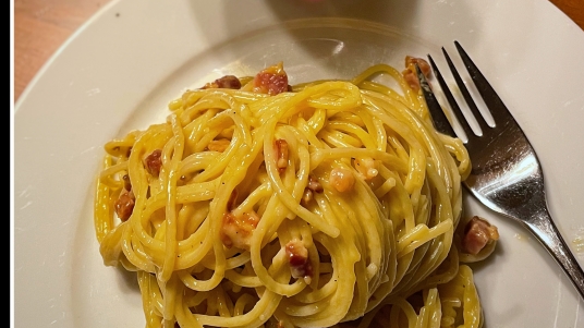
how far apart the fork tine @ 485,88 and the fork handle @ 578,278
Reply in plain English.
Roughly 8.3 cm.
